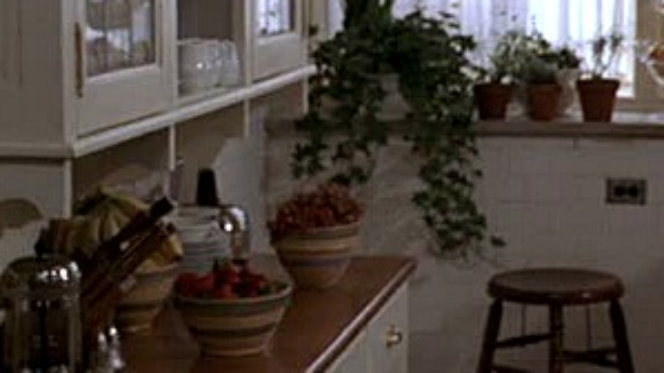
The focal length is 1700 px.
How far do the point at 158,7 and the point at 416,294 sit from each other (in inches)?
81.8

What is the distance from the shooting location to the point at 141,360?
114 inches

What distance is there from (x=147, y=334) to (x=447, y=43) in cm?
174

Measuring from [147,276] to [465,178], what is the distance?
5.70 feet

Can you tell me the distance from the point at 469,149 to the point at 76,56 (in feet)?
7.89

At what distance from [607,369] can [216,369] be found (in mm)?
2146

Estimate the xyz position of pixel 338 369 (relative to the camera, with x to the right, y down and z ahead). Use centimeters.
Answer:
(1, 34, 316)

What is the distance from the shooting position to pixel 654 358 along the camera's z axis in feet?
15.4

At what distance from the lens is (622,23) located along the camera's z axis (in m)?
4.95

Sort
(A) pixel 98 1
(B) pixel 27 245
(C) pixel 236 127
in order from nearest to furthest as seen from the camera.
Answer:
(A) pixel 98 1
(B) pixel 27 245
(C) pixel 236 127

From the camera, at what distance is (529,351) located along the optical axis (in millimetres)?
4745

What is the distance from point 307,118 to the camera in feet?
15.3

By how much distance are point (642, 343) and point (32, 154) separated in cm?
273

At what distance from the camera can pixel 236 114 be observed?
11.5ft

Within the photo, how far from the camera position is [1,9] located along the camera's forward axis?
2309 millimetres

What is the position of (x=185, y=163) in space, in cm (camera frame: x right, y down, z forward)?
(-32, -5, 372)

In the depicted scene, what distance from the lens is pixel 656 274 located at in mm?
4644

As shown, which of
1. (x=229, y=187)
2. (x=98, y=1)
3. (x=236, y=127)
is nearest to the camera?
(x=98, y=1)

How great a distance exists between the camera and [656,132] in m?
4.56

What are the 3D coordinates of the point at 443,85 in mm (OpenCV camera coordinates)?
(302, -275, 4608)

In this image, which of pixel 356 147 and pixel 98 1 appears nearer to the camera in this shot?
pixel 98 1

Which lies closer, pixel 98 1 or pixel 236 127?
pixel 98 1

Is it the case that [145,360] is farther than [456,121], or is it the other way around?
[456,121]
